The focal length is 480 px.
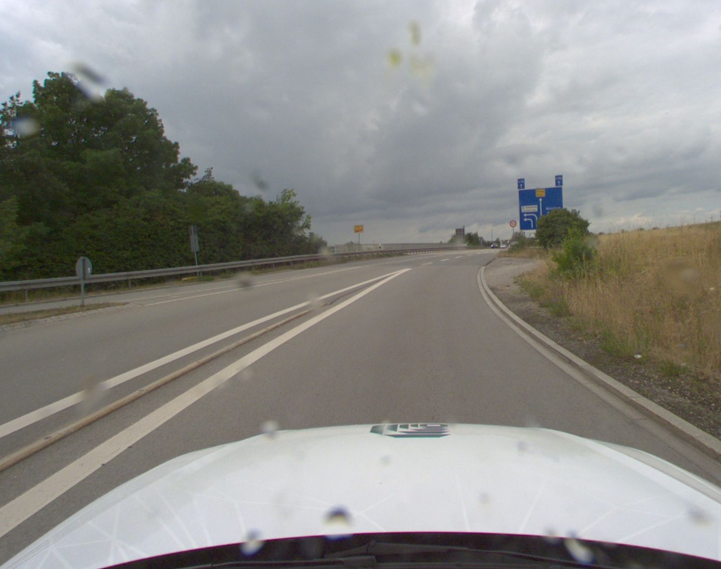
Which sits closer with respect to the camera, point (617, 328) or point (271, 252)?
point (617, 328)

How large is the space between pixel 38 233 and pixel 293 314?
20139mm

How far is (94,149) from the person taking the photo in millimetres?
31992

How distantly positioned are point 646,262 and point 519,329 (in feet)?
13.1

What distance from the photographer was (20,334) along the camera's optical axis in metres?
9.90

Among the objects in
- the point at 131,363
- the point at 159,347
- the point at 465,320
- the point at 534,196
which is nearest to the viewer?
the point at 131,363

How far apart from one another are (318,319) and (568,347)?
5.43 metres

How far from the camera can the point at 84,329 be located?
10.3 meters

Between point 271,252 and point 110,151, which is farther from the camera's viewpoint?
point 271,252

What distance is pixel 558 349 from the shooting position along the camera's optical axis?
645cm

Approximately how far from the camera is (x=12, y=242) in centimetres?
2036

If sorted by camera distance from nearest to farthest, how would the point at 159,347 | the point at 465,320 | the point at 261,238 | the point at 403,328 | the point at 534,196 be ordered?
the point at 159,347 → the point at 403,328 → the point at 465,320 → the point at 261,238 → the point at 534,196

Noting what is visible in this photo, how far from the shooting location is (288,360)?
6.73 metres

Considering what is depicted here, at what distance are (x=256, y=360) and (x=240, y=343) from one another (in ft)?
4.12

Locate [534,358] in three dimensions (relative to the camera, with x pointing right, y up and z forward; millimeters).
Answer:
(2369, -983, 6314)

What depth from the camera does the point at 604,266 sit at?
11369 mm

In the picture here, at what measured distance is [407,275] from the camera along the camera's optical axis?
882 inches

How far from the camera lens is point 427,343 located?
7.44 m

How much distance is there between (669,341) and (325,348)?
15.6ft

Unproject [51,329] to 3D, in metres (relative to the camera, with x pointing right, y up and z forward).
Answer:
(-6.14, -0.85, 10.30)

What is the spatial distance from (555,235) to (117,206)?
2738 cm

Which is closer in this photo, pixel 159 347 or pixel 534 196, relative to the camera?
pixel 159 347

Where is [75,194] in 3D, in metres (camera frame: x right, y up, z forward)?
(-16.90, 5.45, 29.84)
